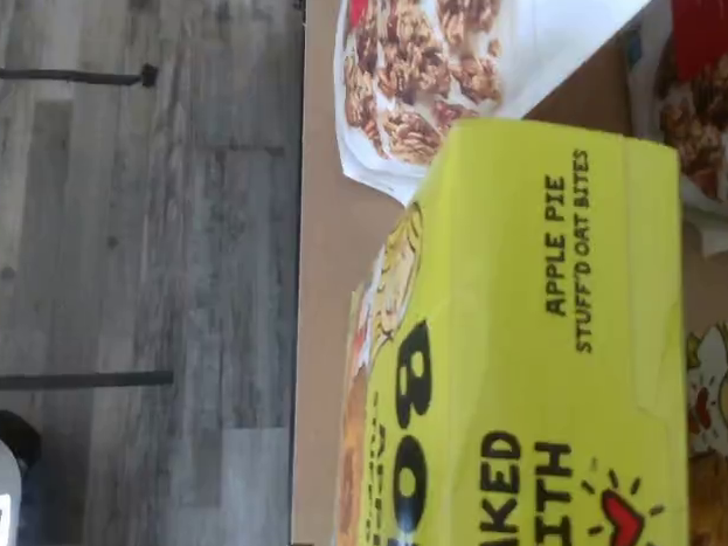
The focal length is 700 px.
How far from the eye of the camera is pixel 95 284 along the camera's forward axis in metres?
1.011

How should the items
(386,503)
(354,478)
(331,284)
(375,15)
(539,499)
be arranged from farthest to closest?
1. (331,284)
2. (375,15)
3. (354,478)
4. (386,503)
5. (539,499)

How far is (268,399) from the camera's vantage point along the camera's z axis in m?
0.988

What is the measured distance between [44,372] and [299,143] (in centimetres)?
49.4

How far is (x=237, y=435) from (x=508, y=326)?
889mm

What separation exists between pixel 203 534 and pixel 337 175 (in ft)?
2.499

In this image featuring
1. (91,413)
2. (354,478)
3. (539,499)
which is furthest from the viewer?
(91,413)

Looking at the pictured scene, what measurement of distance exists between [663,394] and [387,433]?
2.45 inches

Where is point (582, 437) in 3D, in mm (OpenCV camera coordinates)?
(39, 29, 125)

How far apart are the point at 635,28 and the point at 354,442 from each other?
0.223m

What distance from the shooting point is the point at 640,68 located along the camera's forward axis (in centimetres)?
30.4

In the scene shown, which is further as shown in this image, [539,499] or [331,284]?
[331,284]

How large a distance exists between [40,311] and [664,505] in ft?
3.298

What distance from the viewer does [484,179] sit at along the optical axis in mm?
139

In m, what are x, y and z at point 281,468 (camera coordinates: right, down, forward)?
(-0.114, 0.267, 0.963)

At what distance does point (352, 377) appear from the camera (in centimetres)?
23.8

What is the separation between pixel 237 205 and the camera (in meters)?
1.065

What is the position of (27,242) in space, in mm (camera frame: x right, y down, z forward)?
(-481, -43, 1020)

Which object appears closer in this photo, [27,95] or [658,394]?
[658,394]

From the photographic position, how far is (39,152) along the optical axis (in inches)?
41.79

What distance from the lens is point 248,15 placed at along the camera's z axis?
1160 mm

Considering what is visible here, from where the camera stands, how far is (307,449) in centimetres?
26.9

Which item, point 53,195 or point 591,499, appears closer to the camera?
point 591,499
